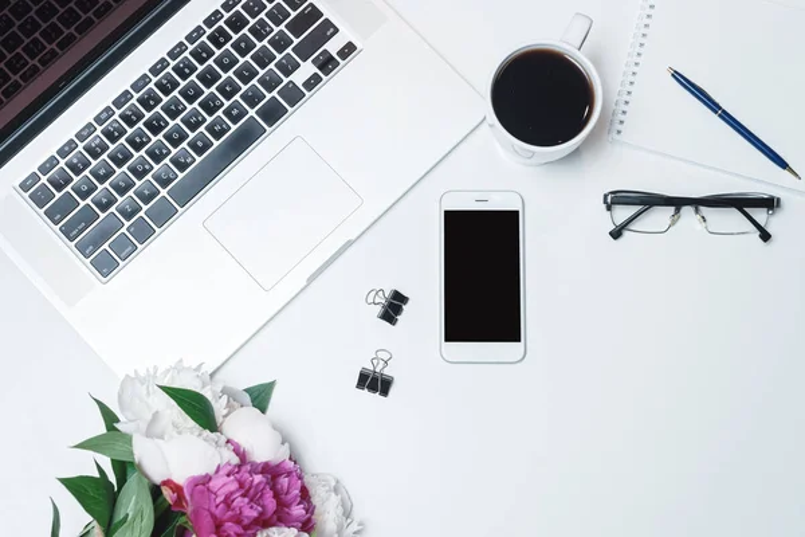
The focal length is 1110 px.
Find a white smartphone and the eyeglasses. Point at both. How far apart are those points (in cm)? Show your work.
White smartphone: pixel (482, 278), depth ≈ 87.6 cm
Eyeglasses: pixel (703, 208), depth ≈ 88.1 cm
Gap in the image plane ≈ 18.4 cm
Depth gap = 88.1 - 87.6 = 0.5 cm
Total distance = √(gap in the image plane² + depth gap²) = √(18.4² + 0.5²) = 18.4 cm
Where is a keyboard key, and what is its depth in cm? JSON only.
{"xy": [216, 163], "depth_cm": 87.0}
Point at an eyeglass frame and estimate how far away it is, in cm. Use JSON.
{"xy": [694, 204], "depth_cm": 87.2}
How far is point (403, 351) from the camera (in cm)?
87.6
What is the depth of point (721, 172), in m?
0.882
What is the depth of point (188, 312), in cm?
86.4
